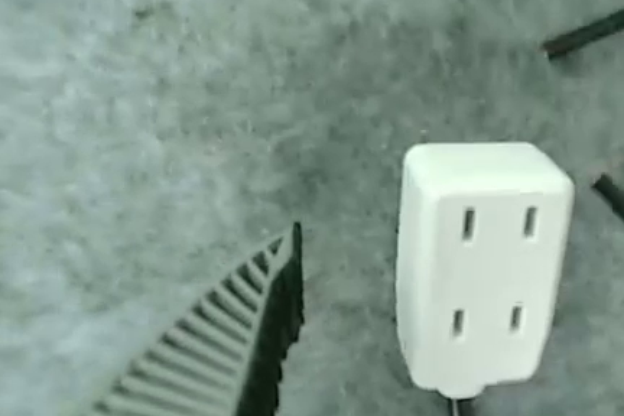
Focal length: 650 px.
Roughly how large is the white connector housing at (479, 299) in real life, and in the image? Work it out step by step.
Real size: about 5.3 cm
Edge pixels: (473, 396), (490, 144)
Apparent size = sqrt((490 - 473)^2 + (396 - 144)^2) = 253 px
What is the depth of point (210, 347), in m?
0.091
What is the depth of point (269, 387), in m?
0.097
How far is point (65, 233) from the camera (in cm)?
13.3
